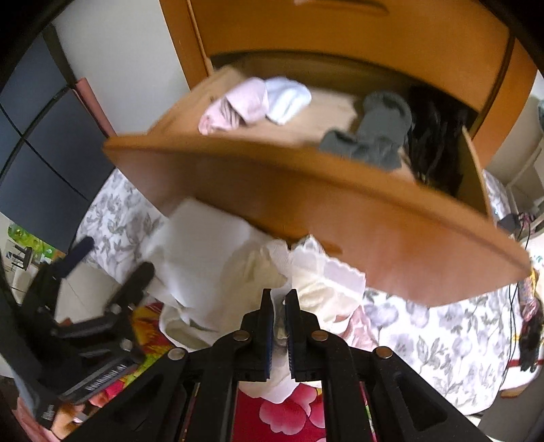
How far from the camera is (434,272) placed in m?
0.118

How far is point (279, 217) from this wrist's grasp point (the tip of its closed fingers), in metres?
0.053

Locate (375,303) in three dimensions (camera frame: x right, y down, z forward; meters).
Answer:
(0.167, 0.107, 0.308)

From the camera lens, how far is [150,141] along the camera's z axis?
11.9 centimetres

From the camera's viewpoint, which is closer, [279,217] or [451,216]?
[451,216]

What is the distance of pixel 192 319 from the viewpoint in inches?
6.73

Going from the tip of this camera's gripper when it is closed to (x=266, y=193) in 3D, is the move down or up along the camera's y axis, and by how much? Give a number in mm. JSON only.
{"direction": "up", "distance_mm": 63}

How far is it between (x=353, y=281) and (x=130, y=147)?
21.2cm

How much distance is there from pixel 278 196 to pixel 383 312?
0.964ft

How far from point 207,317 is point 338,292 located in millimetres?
113

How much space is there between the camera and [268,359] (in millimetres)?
68

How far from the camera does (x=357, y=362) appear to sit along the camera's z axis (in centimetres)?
6.3

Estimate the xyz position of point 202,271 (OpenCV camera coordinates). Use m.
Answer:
(-0.060, 0.026, 0.162)

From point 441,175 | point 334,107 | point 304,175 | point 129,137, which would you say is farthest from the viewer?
point 334,107

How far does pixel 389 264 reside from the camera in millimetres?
137

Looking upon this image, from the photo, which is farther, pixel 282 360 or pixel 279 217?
pixel 279 217

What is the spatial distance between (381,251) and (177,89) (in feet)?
3.306

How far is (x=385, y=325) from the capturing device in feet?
0.953

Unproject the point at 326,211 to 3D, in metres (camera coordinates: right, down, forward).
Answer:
(0.028, -0.016, 0.113)

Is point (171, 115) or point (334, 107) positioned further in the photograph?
point (334, 107)

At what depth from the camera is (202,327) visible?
17.2 cm

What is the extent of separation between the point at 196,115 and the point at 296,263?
0.236m

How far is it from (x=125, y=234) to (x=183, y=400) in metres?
0.498

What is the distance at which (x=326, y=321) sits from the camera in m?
0.146

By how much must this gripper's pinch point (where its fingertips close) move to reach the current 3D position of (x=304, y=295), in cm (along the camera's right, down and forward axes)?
(2.0, 0.3, 1.4)

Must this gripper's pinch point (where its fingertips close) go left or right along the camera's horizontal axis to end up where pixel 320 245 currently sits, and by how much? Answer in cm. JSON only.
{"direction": "right", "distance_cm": 3.2}

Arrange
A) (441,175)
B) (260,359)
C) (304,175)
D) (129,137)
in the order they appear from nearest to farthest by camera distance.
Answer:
(260,359) → (304,175) → (129,137) → (441,175)
